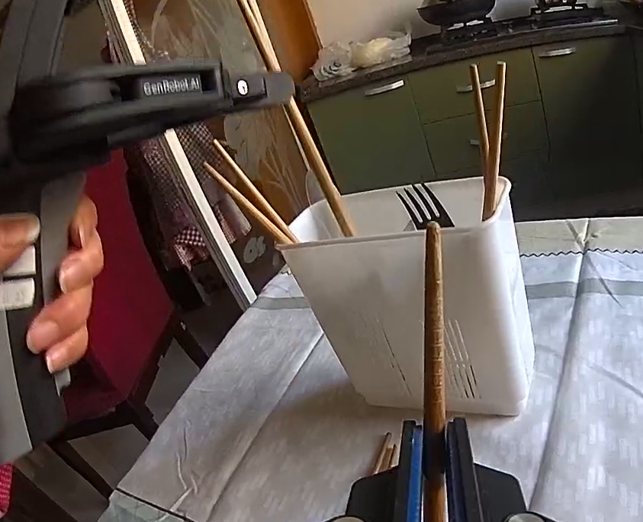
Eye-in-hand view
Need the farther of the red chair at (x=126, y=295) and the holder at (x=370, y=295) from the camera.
red chair
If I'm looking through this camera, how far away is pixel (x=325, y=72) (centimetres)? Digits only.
189.7
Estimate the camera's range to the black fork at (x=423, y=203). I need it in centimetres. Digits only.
29.9
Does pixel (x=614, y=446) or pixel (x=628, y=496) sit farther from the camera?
pixel (x=614, y=446)
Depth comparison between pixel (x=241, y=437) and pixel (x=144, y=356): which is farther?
pixel (x=144, y=356)
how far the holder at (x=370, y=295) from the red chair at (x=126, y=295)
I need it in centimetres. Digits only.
111.2
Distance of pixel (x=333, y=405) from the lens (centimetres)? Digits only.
38.7
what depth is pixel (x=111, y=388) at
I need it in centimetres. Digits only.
111.2
